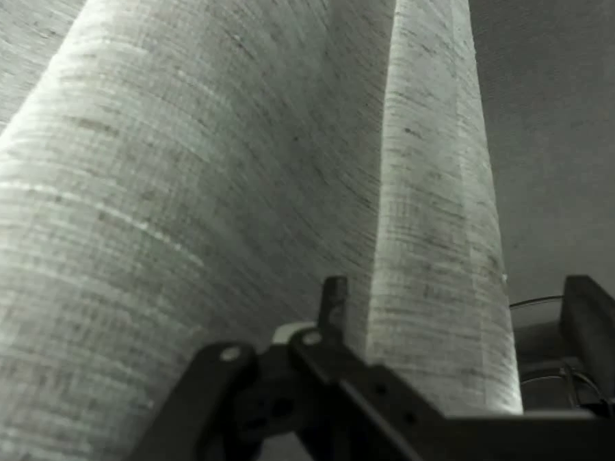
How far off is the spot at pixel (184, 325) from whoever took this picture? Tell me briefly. Roughly 5.3 inches from the viewpoint.
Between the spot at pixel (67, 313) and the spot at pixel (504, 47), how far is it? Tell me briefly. The distance is about 72.6 inches.
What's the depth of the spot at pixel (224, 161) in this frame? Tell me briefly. The depth is 6.2 inches.
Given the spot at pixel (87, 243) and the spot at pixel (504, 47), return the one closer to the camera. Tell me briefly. Should be the spot at pixel (87, 243).
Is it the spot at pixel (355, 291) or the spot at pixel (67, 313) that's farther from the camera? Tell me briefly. The spot at pixel (355, 291), I'd say.
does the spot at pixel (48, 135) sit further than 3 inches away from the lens Yes
